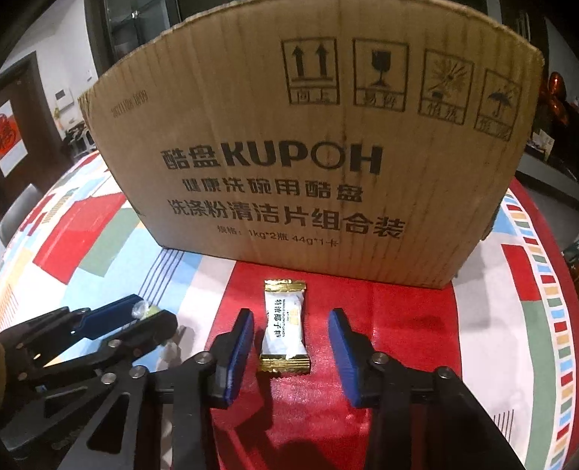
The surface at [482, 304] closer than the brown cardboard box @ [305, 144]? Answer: nope
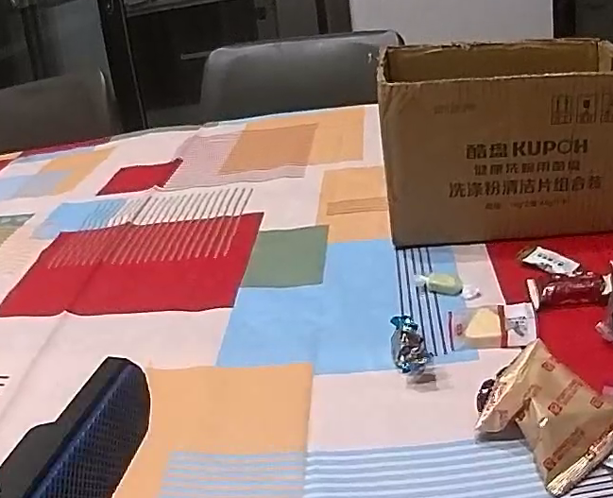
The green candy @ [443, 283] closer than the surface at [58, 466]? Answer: nope
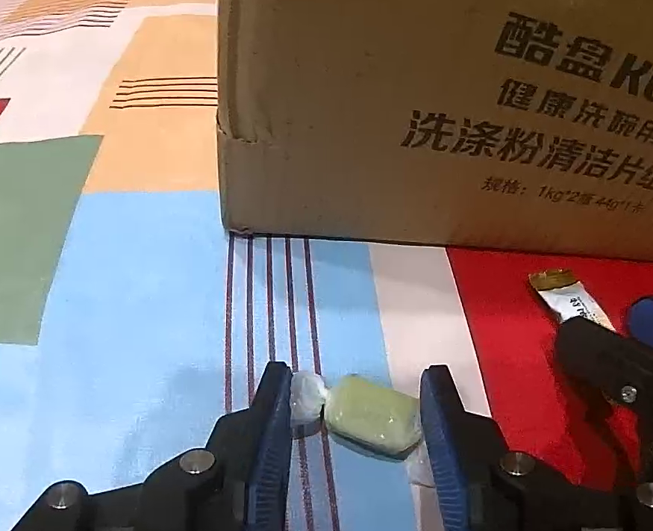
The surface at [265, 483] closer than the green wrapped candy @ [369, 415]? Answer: yep
